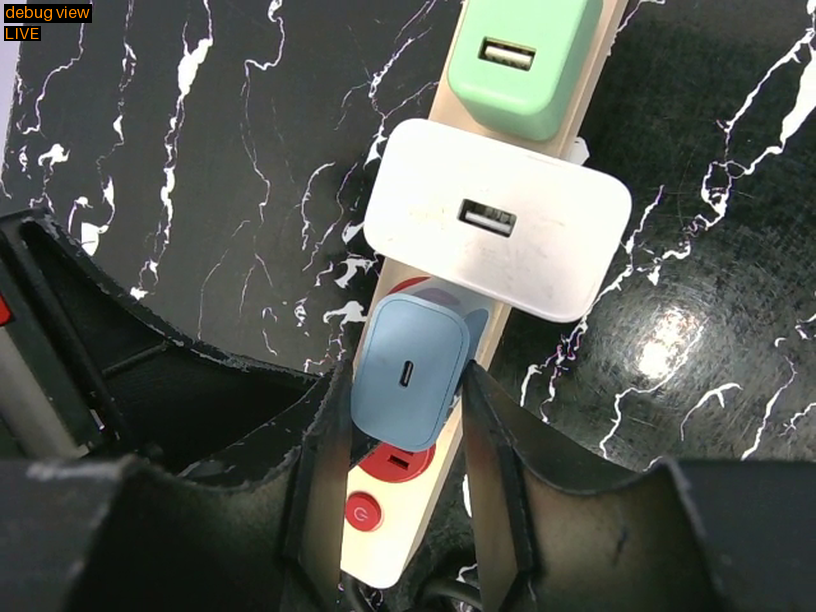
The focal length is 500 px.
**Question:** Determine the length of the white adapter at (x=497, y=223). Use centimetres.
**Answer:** 5.3 cm

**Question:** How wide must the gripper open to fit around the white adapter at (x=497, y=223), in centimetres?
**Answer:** 3.1 cm

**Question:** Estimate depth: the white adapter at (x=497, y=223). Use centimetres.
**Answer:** 10.8 cm

